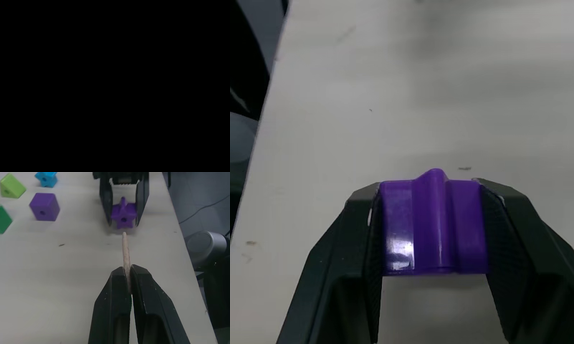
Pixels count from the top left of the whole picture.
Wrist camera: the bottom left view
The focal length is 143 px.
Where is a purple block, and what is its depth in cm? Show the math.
Position in the image: (124, 213)
Opposite edges: (123, 196), (123, 228)
Apparent size = 228 - 196 = 32 px
True size: about 4.0 cm
Distance = focal length * true size / apparent size = 143 * 4.0 / 32 = 17.9 cm
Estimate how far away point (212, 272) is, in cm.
33.1
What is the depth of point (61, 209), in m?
0.230
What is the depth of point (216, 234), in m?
0.347
